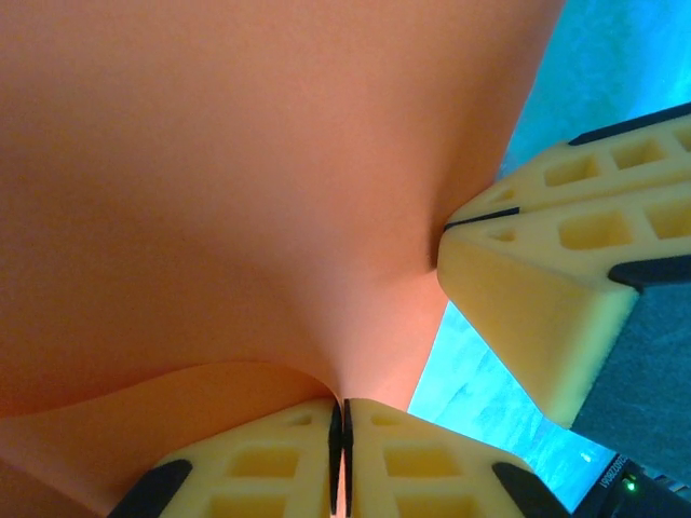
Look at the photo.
Which object lies further away from the lens, the spot at (432, 104) or the spot at (543, 474)?

the spot at (543, 474)

How far away from the viewer does the spot at (204, 345) sit?

6.7 cm

Can you see whether the spot at (202, 323) or the spot at (576, 471) is farther from the camera?

the spot at (576, 471)

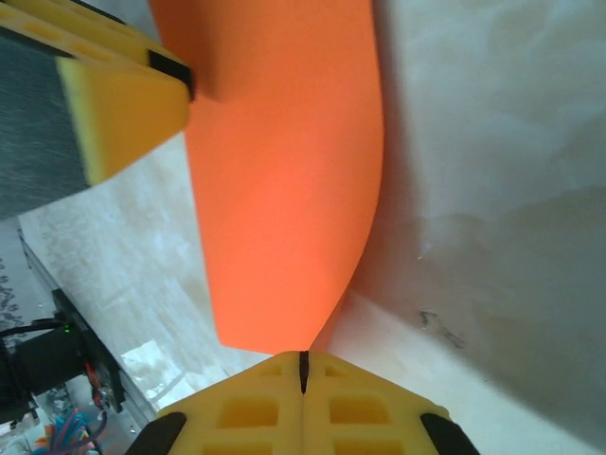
Which object lies further away from the lens, the spot at (510, 18) or the spot at (382, 226)?

the spot at (382, 226)

How far away from the viewer does the spot at (401, 391) sit?

7.0 cm

Can you see whether the spot at (436, 100) or the spot at (198, 118) is farther from the camera?

the spot at (198, 118)

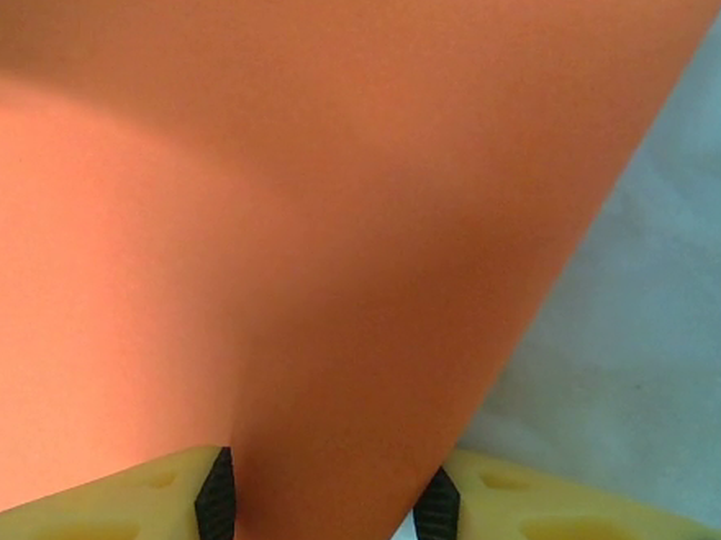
How far away from the viewer does the spot at (2, 362) sit?

10.0 cm

